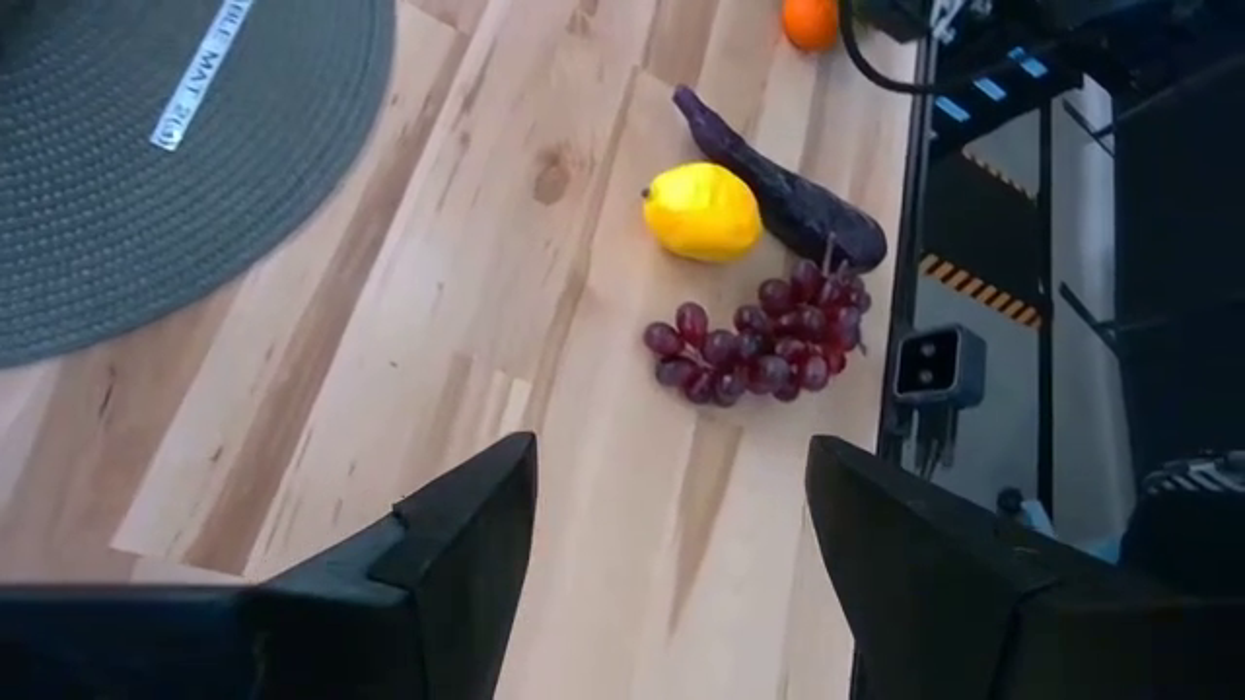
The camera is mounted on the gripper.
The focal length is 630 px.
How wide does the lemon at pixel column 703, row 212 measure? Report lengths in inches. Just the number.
2.4

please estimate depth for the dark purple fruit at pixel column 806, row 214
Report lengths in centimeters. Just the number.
37.6

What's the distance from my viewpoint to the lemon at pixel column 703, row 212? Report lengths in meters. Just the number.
0.327

